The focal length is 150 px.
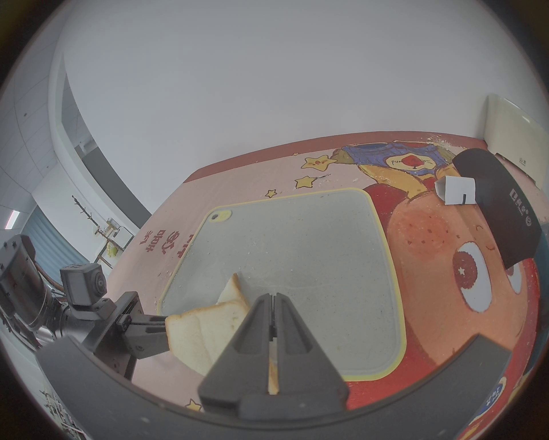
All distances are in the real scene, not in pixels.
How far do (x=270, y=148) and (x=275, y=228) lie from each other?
0.328 m

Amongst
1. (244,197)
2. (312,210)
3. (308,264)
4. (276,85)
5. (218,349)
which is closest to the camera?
(218,349)

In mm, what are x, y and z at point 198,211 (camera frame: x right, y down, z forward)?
(-159, -18, 292)

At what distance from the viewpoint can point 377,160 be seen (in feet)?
0.721

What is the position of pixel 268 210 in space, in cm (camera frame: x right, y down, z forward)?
(-0.8, -1.5, 21.3)

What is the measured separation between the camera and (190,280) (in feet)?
0.544

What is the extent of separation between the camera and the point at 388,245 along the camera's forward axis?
121mm

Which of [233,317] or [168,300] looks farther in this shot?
[168,300]

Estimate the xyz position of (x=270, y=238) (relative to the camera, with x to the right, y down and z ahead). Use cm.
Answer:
(-0.5, 2.1, 17.5)

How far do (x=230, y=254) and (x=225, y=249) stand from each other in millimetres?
13

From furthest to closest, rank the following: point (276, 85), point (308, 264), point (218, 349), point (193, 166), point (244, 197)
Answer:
1. point (193, 166)
2. point (276, 85)
3. point (244, 197)
4. point (308, 264)
5. point (218, 349)

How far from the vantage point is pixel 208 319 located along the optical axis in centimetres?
9.1

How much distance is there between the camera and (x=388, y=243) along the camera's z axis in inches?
4.82

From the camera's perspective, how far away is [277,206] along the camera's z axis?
212 mm

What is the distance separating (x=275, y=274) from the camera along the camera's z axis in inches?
5.50

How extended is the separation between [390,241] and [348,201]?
72 millimetres

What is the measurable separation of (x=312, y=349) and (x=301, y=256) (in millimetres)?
98

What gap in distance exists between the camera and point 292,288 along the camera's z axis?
124mm

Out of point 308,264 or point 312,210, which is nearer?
point 308,264

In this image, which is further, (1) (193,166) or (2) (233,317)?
(1) (193,166)

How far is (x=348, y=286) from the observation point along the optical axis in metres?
0.109

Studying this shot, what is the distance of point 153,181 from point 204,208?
2.453 ft

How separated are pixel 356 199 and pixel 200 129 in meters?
0.529
